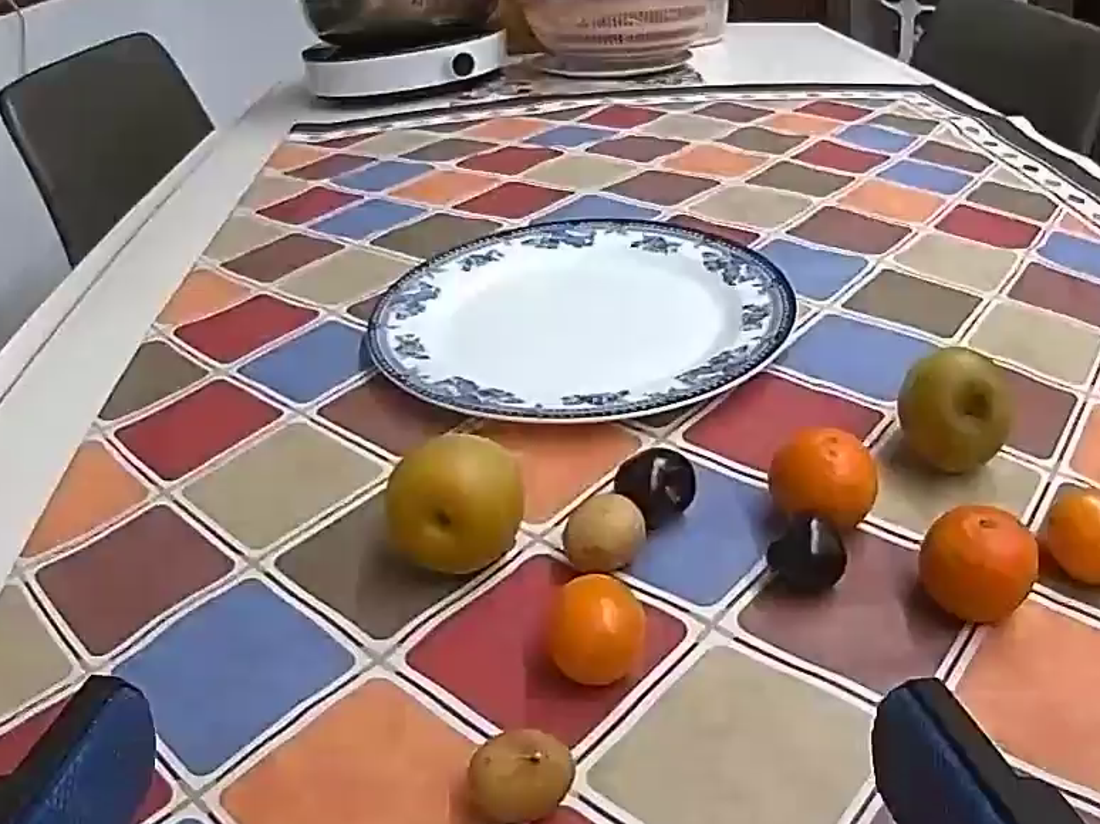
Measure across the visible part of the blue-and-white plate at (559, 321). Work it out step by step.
Physical span ~ 21.6 cm
Edges: (373, 320), (793, 320)
Apparent span = 793 - 373 = 420 px
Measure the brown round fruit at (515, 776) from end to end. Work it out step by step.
Physical span ~ 2.7 cm
Edges: (468, 776), (572, 776)
Apparent span = 572 - 468 = 104 px
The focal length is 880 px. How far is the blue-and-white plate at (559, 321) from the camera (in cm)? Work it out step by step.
Distance from the camera = focal length * physical span / apparent span = 880 * 21.6 / 420 = 45.3 cm
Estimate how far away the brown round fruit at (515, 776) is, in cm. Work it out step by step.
Distance from the camera = focal length * physical span / apparent span = 880 * 2.7 / 104 = 22.8 cm
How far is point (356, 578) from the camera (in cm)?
31.4
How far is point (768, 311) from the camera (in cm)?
42.2
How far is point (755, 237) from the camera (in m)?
0.535
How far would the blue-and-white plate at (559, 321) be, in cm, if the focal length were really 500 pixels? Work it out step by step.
Distance from the camera = focal length * physical span / apparent span = 500 * 21.6 / 420 = 25.7 cm
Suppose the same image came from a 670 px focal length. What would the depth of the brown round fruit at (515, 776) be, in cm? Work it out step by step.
Distance from the camera = focal length * physical span / apparent span = 670 * 2.7 / 104 = 17.4 cm
